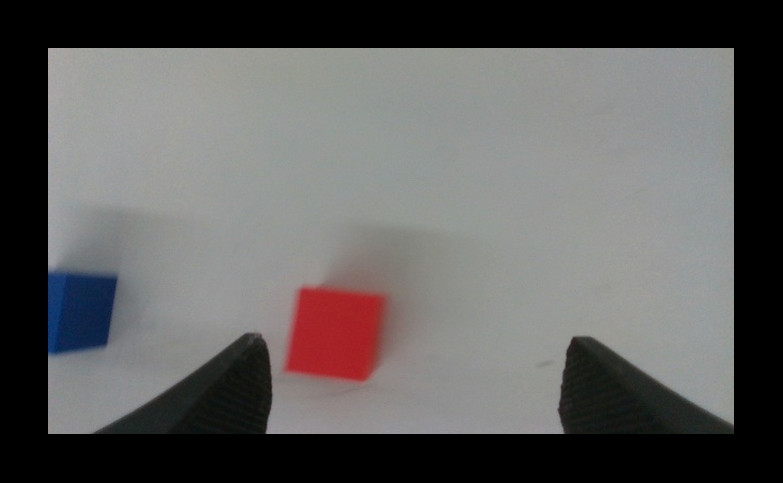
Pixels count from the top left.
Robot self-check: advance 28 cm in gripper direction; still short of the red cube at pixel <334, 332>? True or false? False
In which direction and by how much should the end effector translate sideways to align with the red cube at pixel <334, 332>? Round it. Maybe 4 cm left.
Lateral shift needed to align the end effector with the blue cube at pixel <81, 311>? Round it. Around 21 cm left.
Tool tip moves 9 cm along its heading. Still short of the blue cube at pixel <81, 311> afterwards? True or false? True
